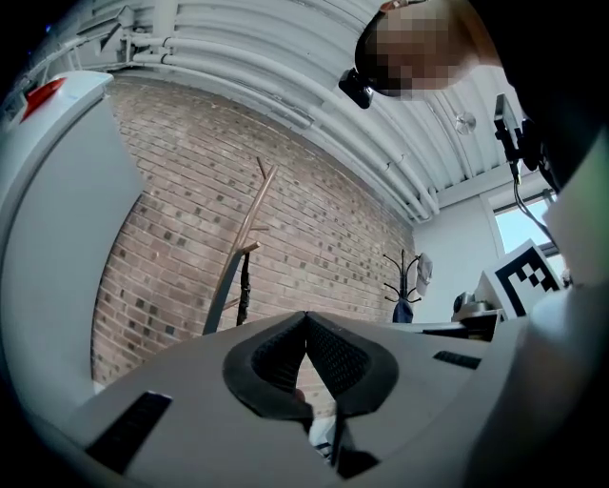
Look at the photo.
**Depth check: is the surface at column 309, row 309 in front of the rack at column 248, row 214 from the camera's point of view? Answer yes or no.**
No

